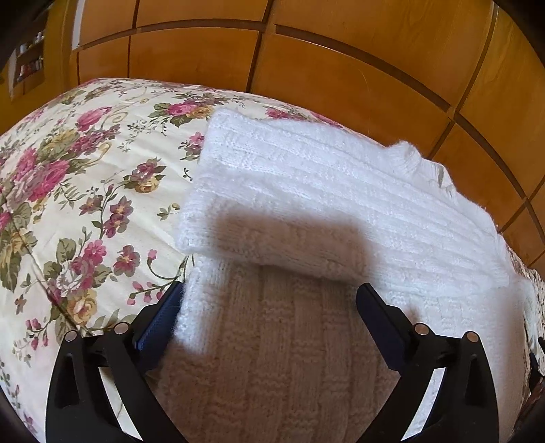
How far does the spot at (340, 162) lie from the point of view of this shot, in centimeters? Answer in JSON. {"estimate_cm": 16.4}
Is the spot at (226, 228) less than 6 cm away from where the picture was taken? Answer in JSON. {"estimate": false}
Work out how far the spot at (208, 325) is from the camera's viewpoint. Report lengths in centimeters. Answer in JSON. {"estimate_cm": 8.3}
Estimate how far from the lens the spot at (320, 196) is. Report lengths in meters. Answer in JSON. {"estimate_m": 0.140}
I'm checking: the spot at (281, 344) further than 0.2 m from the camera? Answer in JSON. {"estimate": false}
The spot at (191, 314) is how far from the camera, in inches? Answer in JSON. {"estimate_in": 3.3}
